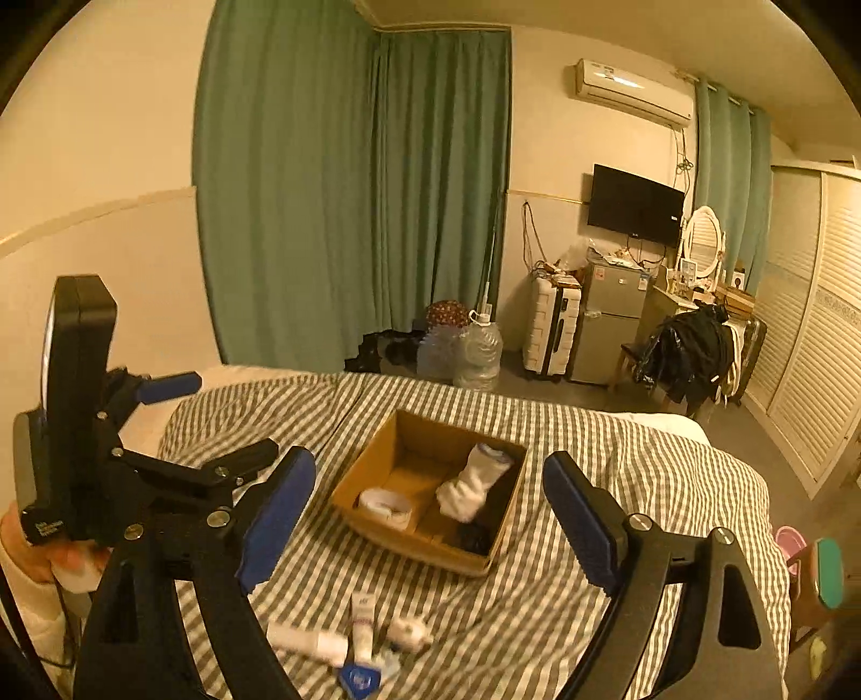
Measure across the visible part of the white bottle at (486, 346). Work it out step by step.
Real size ≈ 24.2 cm
Endpoints: (459, 342), (501, 349)
Apparent size = √((501 − 459)² + (349 − 342)²) = 43 px
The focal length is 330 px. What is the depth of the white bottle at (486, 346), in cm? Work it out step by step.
Distance = focal length × real size ÷ apparent size = 330 × 24.2 ÷ 43 = 185.7 cm
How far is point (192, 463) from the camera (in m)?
0.40
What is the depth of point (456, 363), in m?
1.95
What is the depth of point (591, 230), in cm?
194.4
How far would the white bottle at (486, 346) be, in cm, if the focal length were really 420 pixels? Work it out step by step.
Distance = focal length × real size ÷ apparent size = 420 × 24.2 ÷ 43 = 236.4 cm
